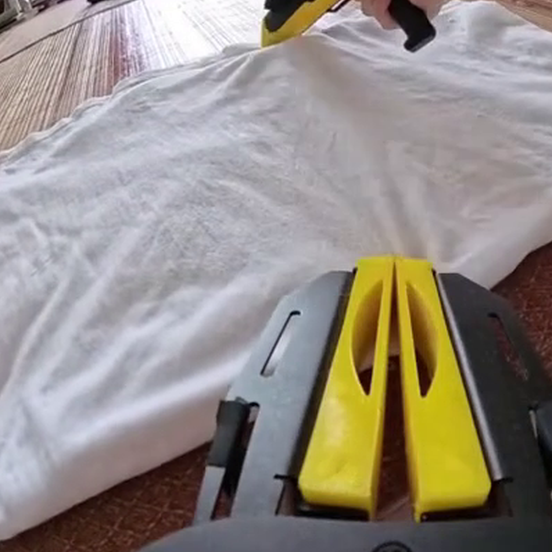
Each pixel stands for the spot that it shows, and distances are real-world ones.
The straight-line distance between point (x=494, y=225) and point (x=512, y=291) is 4.2 centimetres.
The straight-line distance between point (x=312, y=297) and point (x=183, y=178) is 20.2 centimetres.
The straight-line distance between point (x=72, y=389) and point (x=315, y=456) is 17.1 centimetres.
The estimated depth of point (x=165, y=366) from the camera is 19.0 centimetres.
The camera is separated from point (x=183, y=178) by 28.1 centimetres.
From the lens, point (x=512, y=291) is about 16.7 centimetres away.
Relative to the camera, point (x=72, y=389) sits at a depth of 19.5 centimetres.
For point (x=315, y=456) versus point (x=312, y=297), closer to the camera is point (x=315, y=456).
